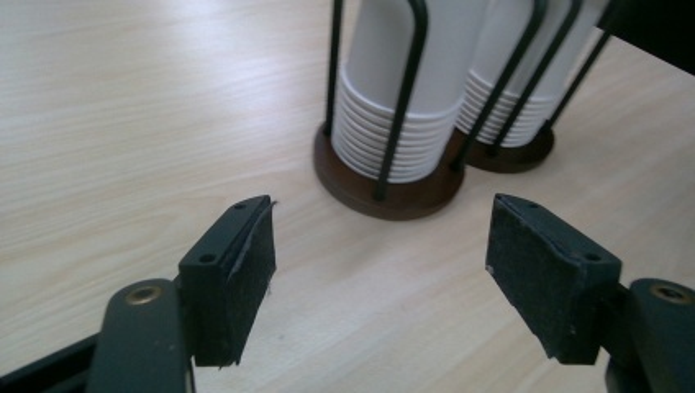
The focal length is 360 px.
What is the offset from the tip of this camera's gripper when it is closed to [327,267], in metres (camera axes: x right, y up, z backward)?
(-0.021, -0.032, -0.083)

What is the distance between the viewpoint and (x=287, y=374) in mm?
159

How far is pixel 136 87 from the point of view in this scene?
0.275m

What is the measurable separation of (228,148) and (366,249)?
12.0 cm

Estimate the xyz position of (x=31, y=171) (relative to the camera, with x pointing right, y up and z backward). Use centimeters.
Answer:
(-19.0, 1.5, -21.2)

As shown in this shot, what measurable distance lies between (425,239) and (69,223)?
20.2 cm

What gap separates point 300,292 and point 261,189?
75mm

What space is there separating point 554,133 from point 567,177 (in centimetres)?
5.6

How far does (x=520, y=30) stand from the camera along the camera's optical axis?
0.213 m

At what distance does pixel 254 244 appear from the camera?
0.082 metres

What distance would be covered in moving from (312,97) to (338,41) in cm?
9.8

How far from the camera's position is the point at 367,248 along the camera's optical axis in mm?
208

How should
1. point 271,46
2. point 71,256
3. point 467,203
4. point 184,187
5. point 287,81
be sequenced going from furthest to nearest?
point 271,46 > point 287,81 > point 467,203 > point 184,187 > point 71,256

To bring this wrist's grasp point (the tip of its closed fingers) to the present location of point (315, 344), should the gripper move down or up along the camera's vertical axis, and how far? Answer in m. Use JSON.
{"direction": "down", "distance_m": 0.063}

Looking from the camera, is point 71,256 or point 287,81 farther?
point 287,81

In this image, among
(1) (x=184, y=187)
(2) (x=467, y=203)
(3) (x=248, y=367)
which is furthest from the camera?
(2) (x=467, y=203)

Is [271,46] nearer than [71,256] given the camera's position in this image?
No

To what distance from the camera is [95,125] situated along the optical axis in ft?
0.796

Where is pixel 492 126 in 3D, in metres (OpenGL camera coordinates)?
(0.104, 0.050, -0.254)

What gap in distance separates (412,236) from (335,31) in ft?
0.417

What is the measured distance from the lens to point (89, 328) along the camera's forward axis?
0.161 meters

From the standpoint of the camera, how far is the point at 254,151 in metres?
0.247

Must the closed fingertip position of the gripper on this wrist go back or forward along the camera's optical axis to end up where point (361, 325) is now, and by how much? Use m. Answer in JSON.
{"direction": "forward", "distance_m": 0.065}

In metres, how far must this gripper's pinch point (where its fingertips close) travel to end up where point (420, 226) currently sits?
0.117

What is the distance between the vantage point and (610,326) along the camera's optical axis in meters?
0.067

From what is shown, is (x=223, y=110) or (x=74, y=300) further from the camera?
(x=223, y=110)

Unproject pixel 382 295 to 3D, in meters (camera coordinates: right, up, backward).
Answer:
(0.019, -0.053, -0.190)
